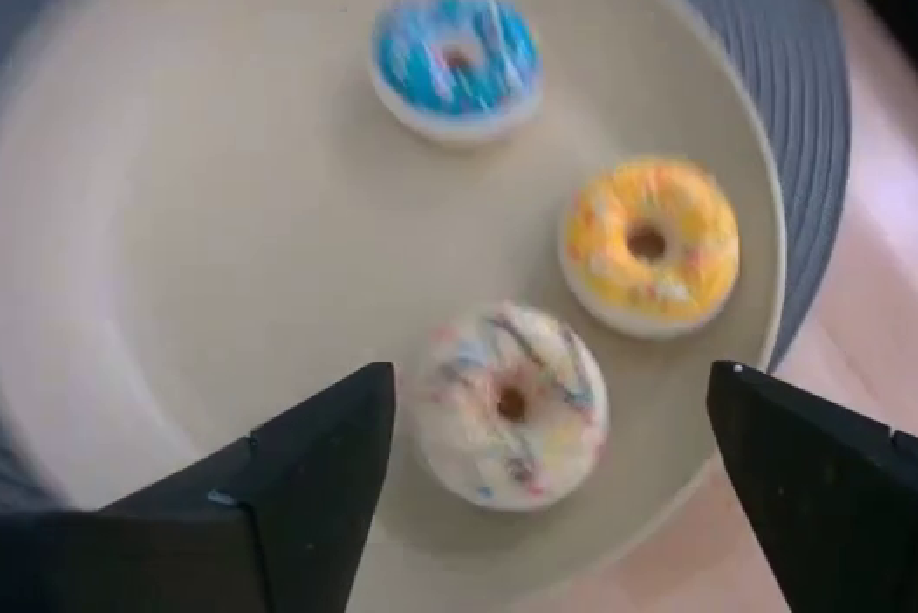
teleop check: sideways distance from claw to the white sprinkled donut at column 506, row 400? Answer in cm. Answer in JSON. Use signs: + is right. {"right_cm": -1.2}
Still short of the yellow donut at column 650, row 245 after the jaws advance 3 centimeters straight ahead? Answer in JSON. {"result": true}
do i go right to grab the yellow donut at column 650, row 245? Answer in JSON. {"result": true}
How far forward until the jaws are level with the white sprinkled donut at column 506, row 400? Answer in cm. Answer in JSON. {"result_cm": 2.8}
